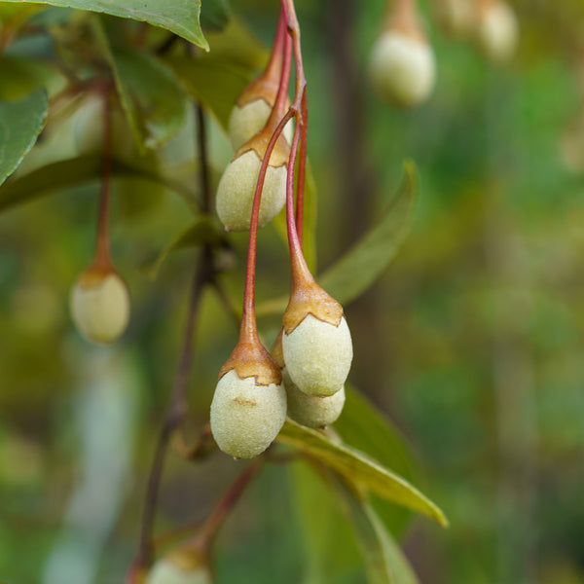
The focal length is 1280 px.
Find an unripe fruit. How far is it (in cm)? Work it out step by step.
Location: (248, 179)
Opposite edges: (230, 230), (273, 128)
Span in the image = √((273 - 230)² + (230 - 128)²) = 111 px
True span ≈ 1.5 cm
Distance from the camera = focal length × true span / span in the image = 1280 × 1.5 / 111 = 17.3 cm
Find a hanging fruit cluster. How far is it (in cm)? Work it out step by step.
Location: (309, 307)
Opposite edges: (270, 443), (285, 7)
Span in the image = √((285 - 270)² + (443 - 7)²) = 436 px
True span ≈ 5.8 cm
Distance from the camera = focal length × true span / span in the image = 1280 × 5.8 / 436 = 17.0 cm
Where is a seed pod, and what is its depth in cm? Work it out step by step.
Location: (248, 401)
Opposite edges: (241, 457), (255, 336)
Span in the image = √((255 - 241)² + (457 - 336)²) = 122 px
True span ≈ 1.6 cm
Distance from the camera = focal length × true span / span in the image = 1280 × 1.6 / 122 = 16.8 cm
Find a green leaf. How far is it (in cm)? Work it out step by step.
Location: (358, 468)
Opposite edges: (282, 427), (446, 519)
Span in the image = √((446 - 282)² + (519 - 427)²) = 188 px
True span ≈ 2.8 cm
Distance from the camera = focal length × true span / span in the image = 1280 × 2.8 / 188 = 19.1 cm
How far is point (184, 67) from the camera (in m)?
0.221
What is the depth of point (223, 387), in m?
0.168
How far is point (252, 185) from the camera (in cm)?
17.5
